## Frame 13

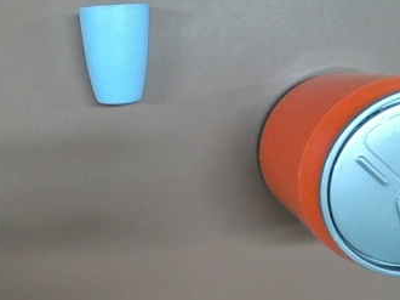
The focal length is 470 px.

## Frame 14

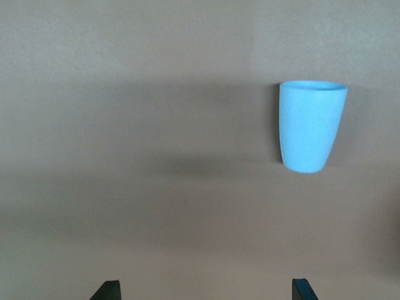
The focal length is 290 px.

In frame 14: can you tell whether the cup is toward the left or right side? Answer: right
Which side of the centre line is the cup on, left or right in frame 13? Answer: left
